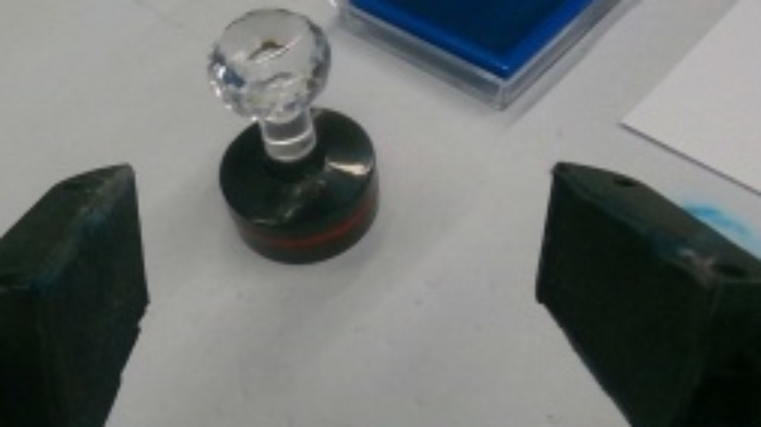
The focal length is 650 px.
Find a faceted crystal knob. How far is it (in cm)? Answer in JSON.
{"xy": [272, 52], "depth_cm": 17.5}
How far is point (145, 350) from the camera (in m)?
0.21
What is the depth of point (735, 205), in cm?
20.8
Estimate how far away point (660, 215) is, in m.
0.09
